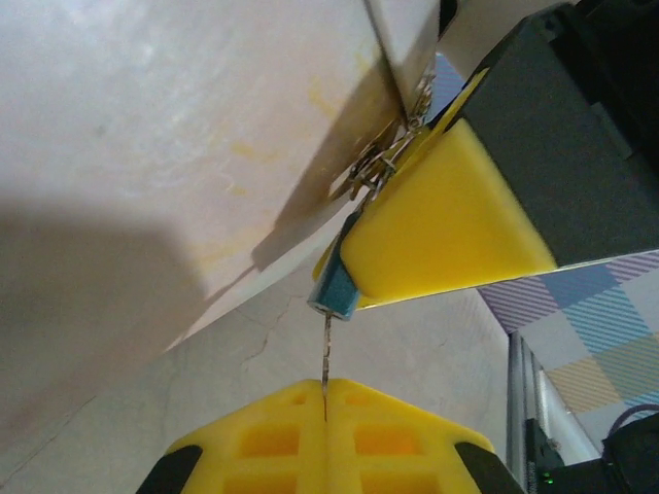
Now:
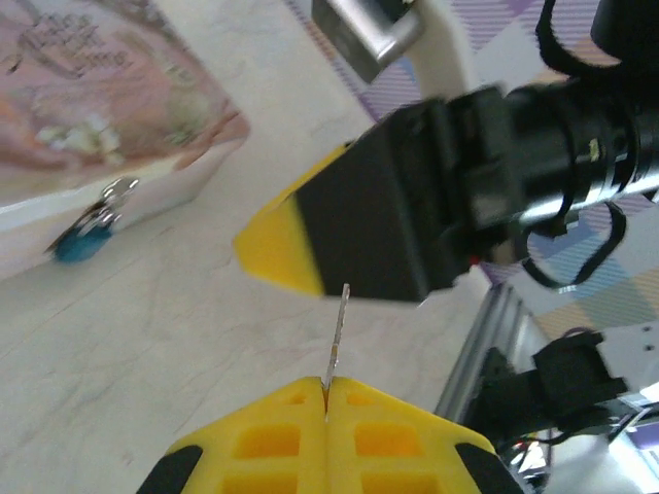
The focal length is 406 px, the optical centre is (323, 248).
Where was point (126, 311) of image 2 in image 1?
[116, 463]
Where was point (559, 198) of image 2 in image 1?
out of view
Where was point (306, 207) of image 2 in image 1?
moved
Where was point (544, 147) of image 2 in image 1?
out of view
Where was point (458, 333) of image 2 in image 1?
[500, 406]
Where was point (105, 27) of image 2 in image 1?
out of view
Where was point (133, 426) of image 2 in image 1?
out of view
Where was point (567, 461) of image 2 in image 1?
out of view
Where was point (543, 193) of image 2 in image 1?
out of view
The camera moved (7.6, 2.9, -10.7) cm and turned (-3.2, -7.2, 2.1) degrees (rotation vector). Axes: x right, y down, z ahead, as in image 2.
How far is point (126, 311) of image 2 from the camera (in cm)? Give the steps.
Same point in image 1: (116, 463)
Lens distortion: small
Without the rotation = (116, 463) rotated by (3.2, 7.2, -2.1) degrees = (188, 431)
Parallax in y = 431 - 311 = 120 px
Pixels from centre = 431 - 248 = 183 px
Depth = (focal length · move down - pixels from centre · move ahead) / parallax = (406 · 2.9 - 183 · (-10.7)) / 120 = (1177.4 - (-1958.1)) / 120 = 3135.5 / 120 = 26.1 cm
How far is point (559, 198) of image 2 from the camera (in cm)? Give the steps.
Same point in image 1: out of view, so can't triangulate
Estimated depth ≈ 15.7 cm
